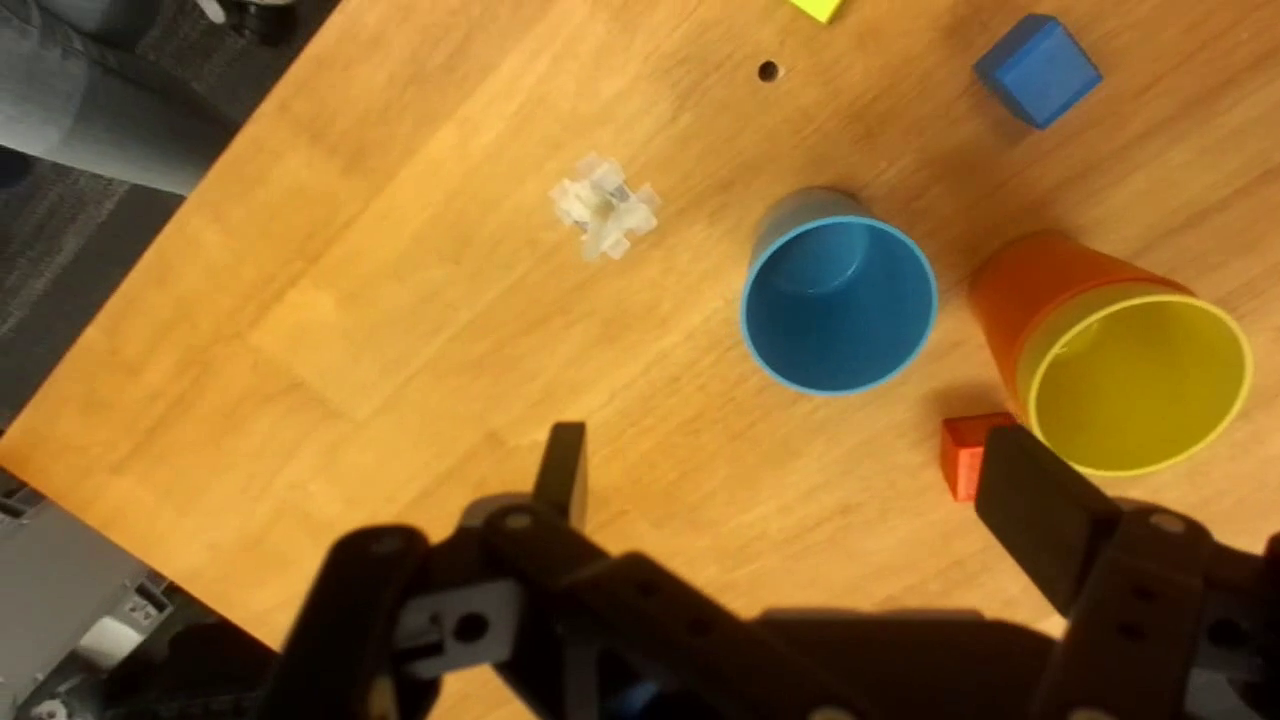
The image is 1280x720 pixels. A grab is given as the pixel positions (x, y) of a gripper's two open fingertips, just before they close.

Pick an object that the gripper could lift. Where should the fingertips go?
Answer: [[729, 317], [932, 246]]

